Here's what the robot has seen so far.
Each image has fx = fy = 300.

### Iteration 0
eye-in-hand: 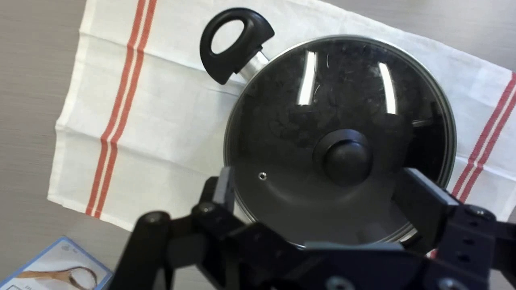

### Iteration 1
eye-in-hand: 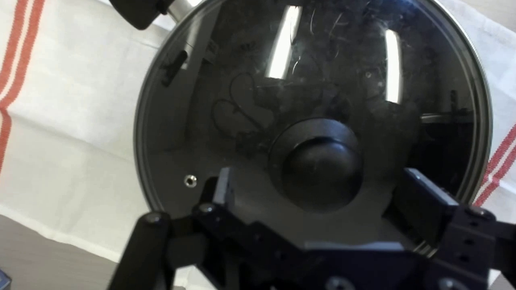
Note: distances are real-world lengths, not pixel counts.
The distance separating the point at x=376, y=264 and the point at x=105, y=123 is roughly 32.3 cm.
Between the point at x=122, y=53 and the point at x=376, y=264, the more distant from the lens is the point at x=122, y=53.
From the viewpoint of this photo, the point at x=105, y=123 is 33.0 cm away.
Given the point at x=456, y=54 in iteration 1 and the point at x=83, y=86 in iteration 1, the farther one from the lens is the point at x=83, y=86 in iteration 1.
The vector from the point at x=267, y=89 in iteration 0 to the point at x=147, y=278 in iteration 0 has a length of 28.0 cm.
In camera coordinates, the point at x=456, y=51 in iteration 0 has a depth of 40.3 cm.
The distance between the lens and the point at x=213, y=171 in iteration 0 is 45.9 cm.
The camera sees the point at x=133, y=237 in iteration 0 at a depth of 9.7 cm.
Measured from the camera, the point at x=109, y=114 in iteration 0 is 45.6 cm away.
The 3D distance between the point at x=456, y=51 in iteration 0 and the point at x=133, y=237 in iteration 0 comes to 46.4 cm.
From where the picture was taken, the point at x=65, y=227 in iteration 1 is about 35.9 cm away.
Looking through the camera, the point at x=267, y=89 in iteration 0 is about 33.9 cm away.
